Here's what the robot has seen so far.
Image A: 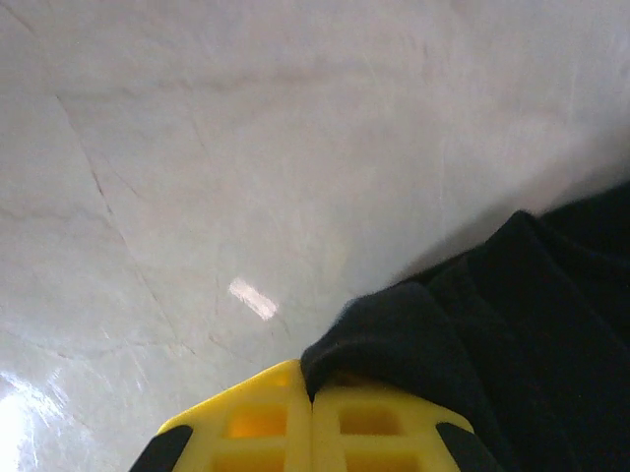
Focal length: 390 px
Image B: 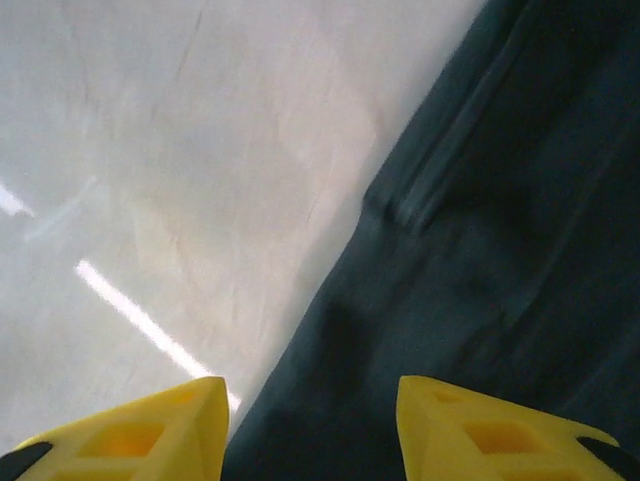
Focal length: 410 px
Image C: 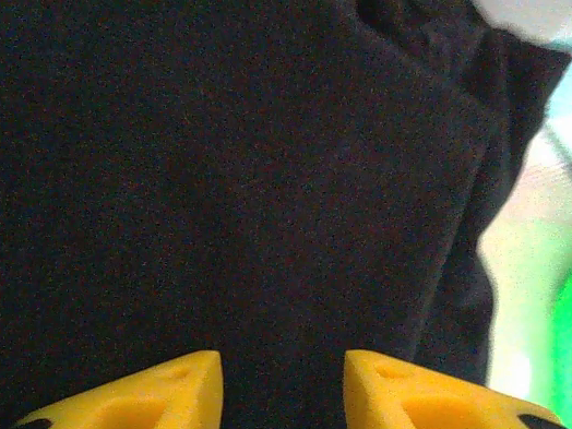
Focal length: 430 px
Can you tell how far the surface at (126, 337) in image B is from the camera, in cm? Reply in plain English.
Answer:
Looks like 12.8 cm.
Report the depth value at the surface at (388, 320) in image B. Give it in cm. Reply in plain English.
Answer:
I'd estimate 14.7 cm.
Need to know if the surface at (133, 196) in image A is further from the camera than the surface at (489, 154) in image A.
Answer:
Yes
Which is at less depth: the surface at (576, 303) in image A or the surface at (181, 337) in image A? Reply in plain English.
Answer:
It looks like the surface at (576, 303) in image A is nearer.
